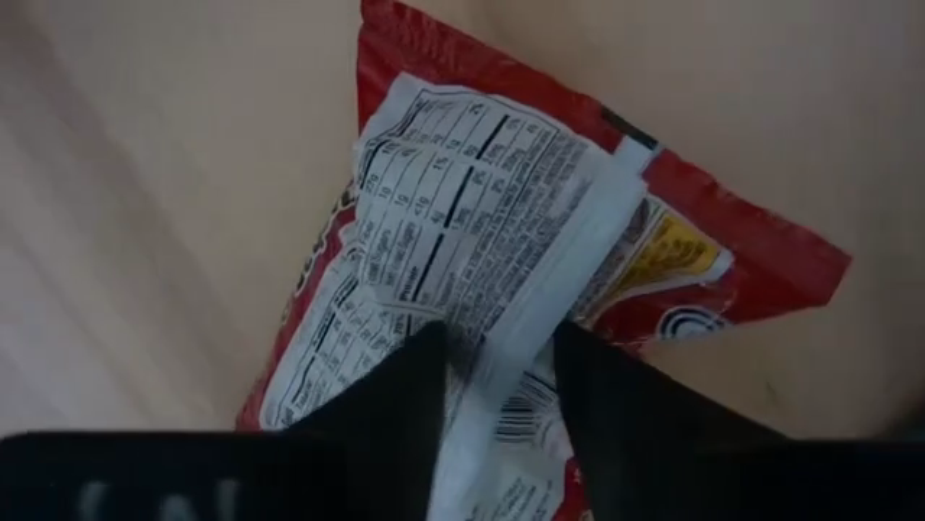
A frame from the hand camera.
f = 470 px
L/R of the red Roast Beef Maruchan packet at column 708, row 267 w.r.t. gripper ... right
Cam-frame gripper up/down to face the red Roast Beef Maruchan packet at column 708, row 267 ... up
